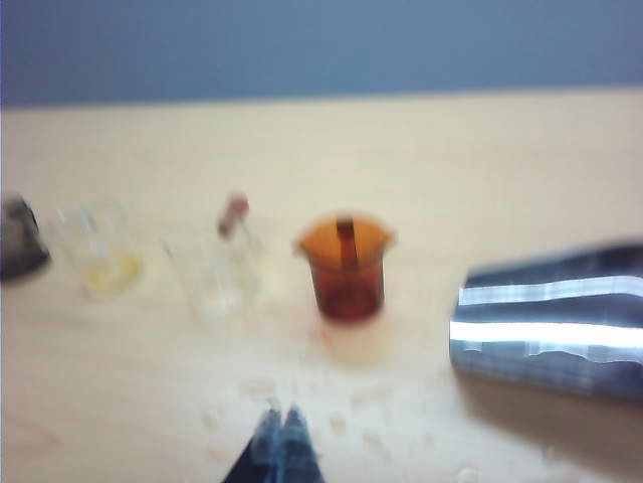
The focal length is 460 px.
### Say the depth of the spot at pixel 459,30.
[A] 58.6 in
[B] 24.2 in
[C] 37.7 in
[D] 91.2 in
[B] 24.2 in

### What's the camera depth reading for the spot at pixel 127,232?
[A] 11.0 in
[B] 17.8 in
[B] 17.8 in

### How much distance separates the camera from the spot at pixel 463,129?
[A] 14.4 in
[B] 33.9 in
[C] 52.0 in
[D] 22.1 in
[D] 22.1 in

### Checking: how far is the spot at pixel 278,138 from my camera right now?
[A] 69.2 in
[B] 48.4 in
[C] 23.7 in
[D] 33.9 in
[C] 23.7 in

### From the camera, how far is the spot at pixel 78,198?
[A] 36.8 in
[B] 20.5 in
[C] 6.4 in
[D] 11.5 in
[B] 20.5 in

